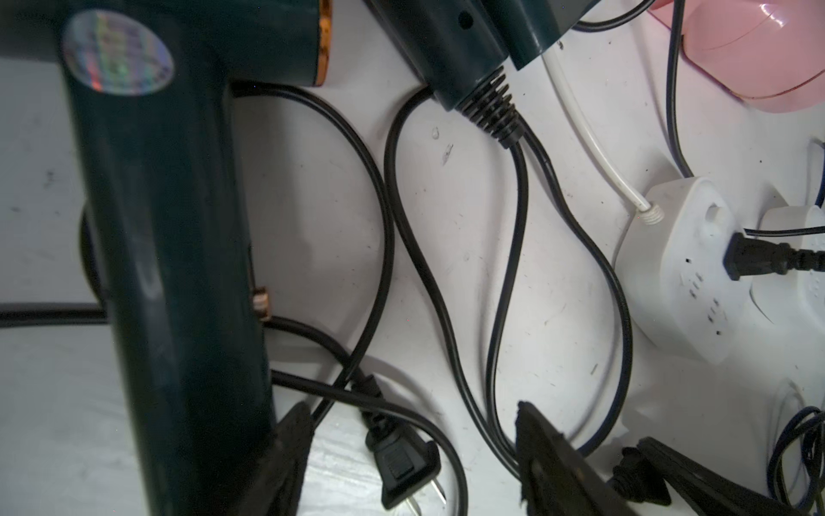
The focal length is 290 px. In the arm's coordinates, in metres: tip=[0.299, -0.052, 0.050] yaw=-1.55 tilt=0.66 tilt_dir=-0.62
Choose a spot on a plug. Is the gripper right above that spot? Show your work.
Plug: pixel (408, 459)
Going straight down, the gripper lands at: (380, 381)
Offset right in the picture ≈ 0.008 m
Offset up in the picture ≈ -0.028 m
Picture right, in the arm's axes = (cos(yaw), sin(yaw)) = (cos(-1.55), sin(-1.55)) = (0.021, -1.000)
Picture up, in the arm's axes = (-sin(yaw), cos(yaw)) = (1.000, 0.021)
Move = offset right × picture right + offset up × picture up = 0.008 × (0.021, -1.000) + (-0.028) × (1.000, 0.021) = (-0.028, -0.009) m
New position = tip + move = (0.299, -0.052) + (-0.028, -0.009) = (0.271, -0.061) m
Distance to move = √((-0.028)² + (-0.009)²) = 0.029 m
Lined up (within 0.02 m)? 0.029 ≥ 0.02, so no
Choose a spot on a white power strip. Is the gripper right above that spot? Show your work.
White power strip: pixel (685, 302)
Going straight down, the gripper lands at: (380, 381)
Offset right in the picture ≈ 0.182 m
Offset up in the picture ≈ 0.024 m
Picture right, in the arm's axes = (cos(yaw), sin(yaw)) = (cos(-1.55), sin(-1.55)) = (0.021, -1.000)
Picture up, in the arm's axes = (-sin(yaw), cos(yaw)) = (1.000, 0.021)
Move = offset right × picture right + offset up × picture up = 0.182 × (0.021, -1.000) + 0.024 × (1.000, 0.021) = (0.028, -0.181) m
New position = tip + move = (0.299, -0.052) + (0.028, -0.181) = (0.327, -0.233) m
Distance to move = √(0.028² + (-0.181)²) = 0.183 m
Lined up (within 0.02 m)? 0.183 ≥ 0.02, so no
